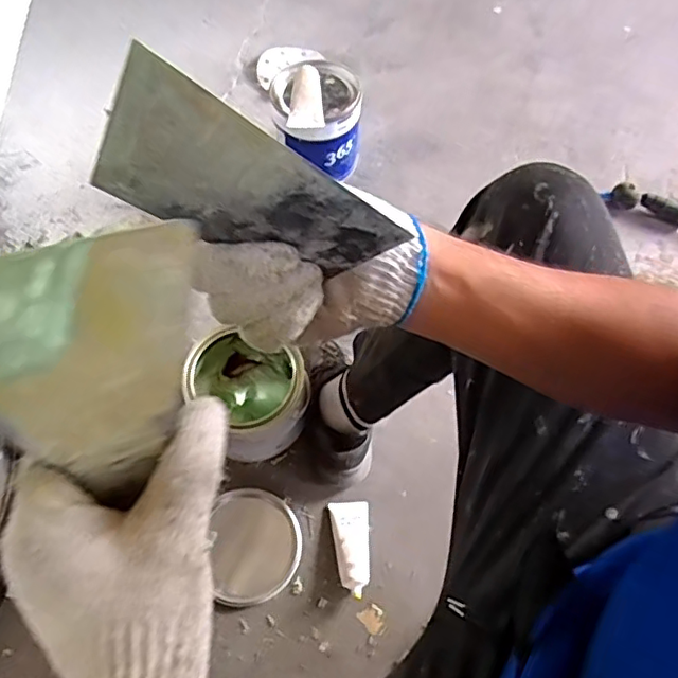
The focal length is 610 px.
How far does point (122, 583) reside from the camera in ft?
0.763

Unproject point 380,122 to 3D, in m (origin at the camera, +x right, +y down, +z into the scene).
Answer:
(0.081, -0.421, 1.186)

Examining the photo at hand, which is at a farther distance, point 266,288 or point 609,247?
point 609,247

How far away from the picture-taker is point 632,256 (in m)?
1.068

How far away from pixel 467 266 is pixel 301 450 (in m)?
0.591

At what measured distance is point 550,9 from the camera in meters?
1.401

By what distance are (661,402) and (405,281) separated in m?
0.183

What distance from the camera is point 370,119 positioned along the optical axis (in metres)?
1.188

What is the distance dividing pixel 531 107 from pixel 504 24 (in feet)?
0.930

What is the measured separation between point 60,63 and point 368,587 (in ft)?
4.001

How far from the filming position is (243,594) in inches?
31.92

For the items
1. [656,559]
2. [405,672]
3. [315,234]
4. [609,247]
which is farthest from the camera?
[609,247]

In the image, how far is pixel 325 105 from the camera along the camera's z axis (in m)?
1.006

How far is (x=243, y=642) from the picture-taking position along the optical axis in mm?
774

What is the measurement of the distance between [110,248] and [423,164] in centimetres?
103.3

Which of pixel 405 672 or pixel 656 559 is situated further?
pixel 405 672

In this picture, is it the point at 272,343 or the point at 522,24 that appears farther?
the point at 522,24

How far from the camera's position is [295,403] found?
2.596 feet

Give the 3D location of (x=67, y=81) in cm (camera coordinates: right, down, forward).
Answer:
(-56.4, -53.6, 126.8)

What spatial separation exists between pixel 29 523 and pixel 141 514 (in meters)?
0.042

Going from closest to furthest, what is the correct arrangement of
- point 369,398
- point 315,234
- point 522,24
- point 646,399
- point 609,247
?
point 315,234 → point 646,399 → point 609,247 → point 369,398 → point 522,24

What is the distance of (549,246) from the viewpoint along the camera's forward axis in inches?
20.29

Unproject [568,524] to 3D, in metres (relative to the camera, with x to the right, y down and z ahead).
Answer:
(0.170, 0.138, 0.453)
